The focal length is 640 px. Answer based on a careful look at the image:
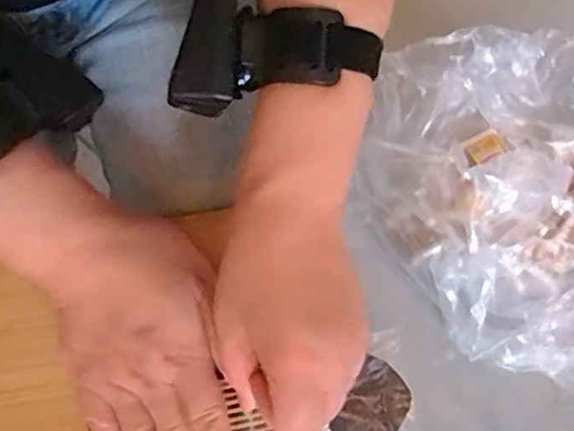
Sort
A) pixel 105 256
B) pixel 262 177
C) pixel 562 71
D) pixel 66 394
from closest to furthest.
pixel 262 177
pixel 105 256
pixel 66 394
pixel 562 71

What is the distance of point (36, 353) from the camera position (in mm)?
387

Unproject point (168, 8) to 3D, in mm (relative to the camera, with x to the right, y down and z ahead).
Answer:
(-72, -127, 390)

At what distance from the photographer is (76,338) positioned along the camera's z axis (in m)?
0.350

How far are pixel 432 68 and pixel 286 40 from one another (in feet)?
1.674

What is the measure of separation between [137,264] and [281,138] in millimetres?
104

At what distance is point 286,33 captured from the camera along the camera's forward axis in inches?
11.98

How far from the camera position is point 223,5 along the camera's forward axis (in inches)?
12.97

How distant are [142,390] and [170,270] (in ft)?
0.221

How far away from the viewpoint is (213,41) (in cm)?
33.2

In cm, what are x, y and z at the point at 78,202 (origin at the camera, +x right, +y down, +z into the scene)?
(-10.7, -0.7, 33.5)

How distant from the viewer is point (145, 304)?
13.40 inches

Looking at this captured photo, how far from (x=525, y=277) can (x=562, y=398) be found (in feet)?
0.550

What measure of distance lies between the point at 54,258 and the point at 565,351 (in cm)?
67.6

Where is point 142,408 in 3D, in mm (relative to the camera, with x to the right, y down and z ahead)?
(-77, 104, 354)

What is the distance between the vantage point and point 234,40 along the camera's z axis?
1.066 ft

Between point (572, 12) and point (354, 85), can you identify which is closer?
point (354, 85)

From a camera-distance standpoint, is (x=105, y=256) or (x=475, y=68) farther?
(x=475, y=68)

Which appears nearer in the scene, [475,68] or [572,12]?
[475,68]

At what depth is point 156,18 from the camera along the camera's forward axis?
0.393m

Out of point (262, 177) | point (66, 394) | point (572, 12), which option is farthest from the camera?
point (572, 12)

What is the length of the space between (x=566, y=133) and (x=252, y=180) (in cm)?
61.7

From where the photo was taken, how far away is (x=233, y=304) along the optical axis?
0.308m
